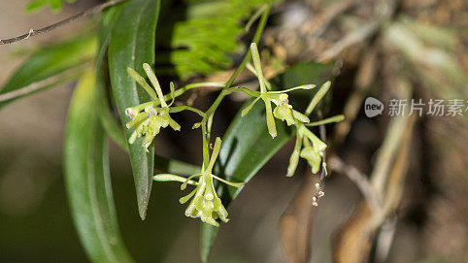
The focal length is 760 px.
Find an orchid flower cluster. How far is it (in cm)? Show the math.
Position in the image: (206, 176)
Opposite edges: (130, 139), (342, 117)
Apparent size = sqrt((342 - 130)^2 + (139 - 117)^2) = 213 px
Physical size ≈ 4.8 cm
Depth = focal length * physical size / apparent size = 760 * 4.8 / 213 = 17.1 cm
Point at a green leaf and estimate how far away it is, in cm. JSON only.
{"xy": [97, 194], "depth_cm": 21.9}
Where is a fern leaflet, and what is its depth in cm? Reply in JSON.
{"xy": [221, 19], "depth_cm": 22.8}
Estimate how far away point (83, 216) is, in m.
0.220
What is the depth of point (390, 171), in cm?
26.9
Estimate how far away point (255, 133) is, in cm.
18.9
